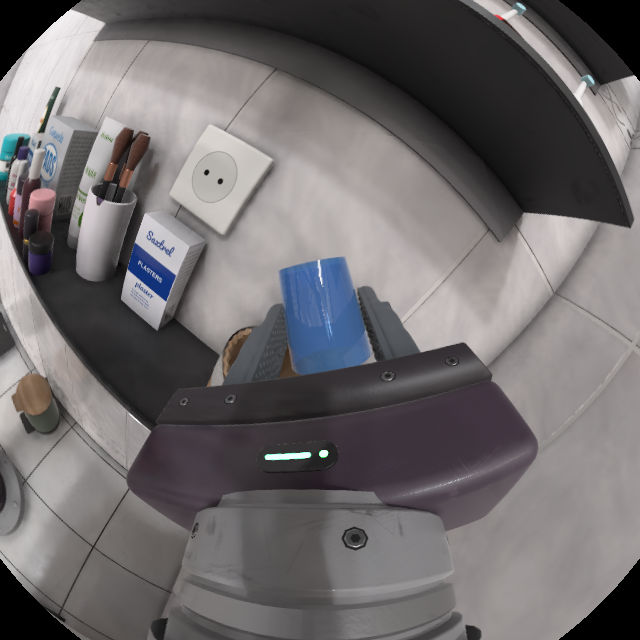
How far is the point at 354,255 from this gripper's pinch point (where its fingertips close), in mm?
58

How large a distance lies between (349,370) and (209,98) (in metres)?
0.277

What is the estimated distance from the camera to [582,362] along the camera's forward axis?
0.379ft

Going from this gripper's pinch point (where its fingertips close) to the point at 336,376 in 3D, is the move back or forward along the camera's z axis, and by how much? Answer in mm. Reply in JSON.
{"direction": "back", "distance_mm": 113}

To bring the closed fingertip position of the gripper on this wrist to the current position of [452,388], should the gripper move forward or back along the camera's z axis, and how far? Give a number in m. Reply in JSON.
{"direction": "back", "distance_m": 0.130}

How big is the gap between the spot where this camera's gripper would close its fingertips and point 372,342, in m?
0.064

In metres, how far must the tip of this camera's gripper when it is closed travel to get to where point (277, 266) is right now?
0.066

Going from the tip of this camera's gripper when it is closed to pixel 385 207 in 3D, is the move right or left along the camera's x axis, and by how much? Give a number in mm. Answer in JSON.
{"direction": "right", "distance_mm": 53}

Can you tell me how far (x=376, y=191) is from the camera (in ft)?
0.583

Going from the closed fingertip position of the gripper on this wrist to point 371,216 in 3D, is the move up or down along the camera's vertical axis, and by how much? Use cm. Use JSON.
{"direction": "up", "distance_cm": 7.9}

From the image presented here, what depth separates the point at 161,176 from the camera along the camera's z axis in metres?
0.187

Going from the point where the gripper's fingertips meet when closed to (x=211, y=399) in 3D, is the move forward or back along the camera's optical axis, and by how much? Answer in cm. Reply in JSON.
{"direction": "back", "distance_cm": 11.2}

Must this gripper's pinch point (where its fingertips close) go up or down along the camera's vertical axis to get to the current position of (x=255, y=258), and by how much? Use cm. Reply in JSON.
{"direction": "up", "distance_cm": 4.9}

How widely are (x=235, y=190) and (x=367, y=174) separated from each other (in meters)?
0.115

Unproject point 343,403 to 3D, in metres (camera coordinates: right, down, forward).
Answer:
(0.006, 0.022, 0.062)

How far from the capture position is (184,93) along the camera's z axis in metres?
0.145

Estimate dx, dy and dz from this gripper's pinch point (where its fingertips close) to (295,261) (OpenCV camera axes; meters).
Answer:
(-0.024, -0.044, 0.026)

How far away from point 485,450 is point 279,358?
0.125 metres

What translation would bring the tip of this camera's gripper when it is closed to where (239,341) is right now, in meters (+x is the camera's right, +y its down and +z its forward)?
(-0.070, 0.026, 0.008)

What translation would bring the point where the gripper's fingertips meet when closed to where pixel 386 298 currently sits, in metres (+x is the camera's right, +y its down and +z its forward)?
(0.059, -0.011, 0.029)
